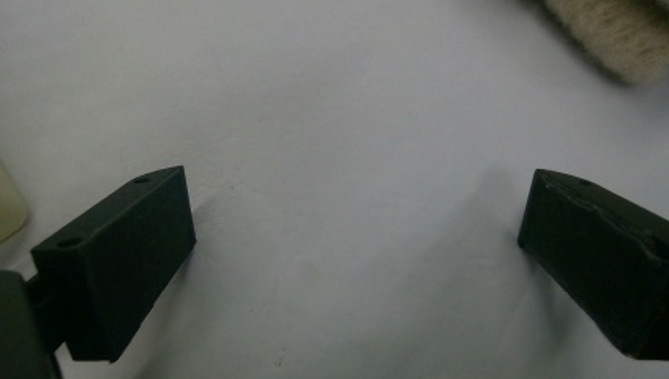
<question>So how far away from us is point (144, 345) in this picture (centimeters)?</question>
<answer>8.6 cm</answer>
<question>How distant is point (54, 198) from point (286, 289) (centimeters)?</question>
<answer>7.6 cm</answer>
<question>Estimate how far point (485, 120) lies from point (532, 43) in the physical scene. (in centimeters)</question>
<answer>4.6 cm</answer>
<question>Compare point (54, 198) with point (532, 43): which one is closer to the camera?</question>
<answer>point (54, 198)</answer>
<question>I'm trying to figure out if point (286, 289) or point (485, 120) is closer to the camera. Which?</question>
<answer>point (286, 289)</answer>
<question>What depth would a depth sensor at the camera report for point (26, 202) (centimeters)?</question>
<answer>9.8 cm</answer>
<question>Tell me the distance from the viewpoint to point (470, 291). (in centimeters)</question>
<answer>9.3 cm</answer>
